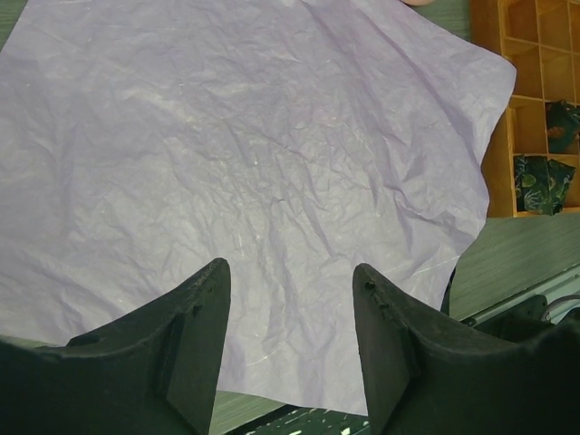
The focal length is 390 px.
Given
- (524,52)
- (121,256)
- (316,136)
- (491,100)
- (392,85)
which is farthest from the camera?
(524,52)

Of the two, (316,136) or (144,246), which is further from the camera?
(316,136)

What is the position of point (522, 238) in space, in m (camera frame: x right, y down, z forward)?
(0.374, 0.034, 0.619)

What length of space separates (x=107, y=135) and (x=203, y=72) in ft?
0.394

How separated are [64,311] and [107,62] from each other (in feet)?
0.766

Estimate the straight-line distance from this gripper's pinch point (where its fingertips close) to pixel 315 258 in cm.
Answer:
31.0

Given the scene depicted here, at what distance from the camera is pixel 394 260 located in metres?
0.493

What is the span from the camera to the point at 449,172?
50.0 cm

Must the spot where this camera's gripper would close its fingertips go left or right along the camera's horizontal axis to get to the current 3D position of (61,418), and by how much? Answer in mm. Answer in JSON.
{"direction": "left", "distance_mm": 28}

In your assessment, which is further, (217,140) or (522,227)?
(522,227)

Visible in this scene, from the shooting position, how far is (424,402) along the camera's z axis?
0.064m

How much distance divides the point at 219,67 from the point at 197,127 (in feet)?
0.238

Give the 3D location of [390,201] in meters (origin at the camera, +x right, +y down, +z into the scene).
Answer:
(0.125, -0.020, 0.487)

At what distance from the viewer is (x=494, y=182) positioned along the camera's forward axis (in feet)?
1.852

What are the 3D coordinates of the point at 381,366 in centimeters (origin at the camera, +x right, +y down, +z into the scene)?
(2.2, 3.7, 9.5)

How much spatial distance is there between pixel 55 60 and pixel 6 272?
0.630 feet

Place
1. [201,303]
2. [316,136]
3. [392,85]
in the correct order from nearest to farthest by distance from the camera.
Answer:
[201,303] → [316,136] → [392,85]

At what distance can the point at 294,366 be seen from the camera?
440 millimetres

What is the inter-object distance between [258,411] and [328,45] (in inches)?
17.03

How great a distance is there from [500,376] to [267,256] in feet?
1.281

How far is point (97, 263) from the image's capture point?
35.0 centimetres

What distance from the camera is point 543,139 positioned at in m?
0.575

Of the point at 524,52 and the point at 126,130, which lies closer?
the point at 126,130

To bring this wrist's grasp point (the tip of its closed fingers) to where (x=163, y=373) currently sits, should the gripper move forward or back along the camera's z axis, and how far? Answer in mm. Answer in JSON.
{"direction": "back", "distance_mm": 76}

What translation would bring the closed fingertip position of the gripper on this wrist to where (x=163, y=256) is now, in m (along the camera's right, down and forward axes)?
(-0.122, 0.018, 0.230)

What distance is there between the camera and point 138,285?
36.5 cm

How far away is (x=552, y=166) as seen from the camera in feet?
1.770
